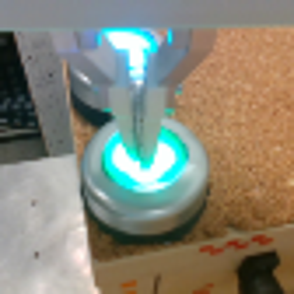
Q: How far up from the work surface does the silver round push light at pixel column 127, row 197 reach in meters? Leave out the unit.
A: 0.039
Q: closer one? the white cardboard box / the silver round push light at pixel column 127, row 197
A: silver round push light
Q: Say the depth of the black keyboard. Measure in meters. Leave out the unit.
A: 2.024
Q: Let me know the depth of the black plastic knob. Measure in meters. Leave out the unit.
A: 0.254
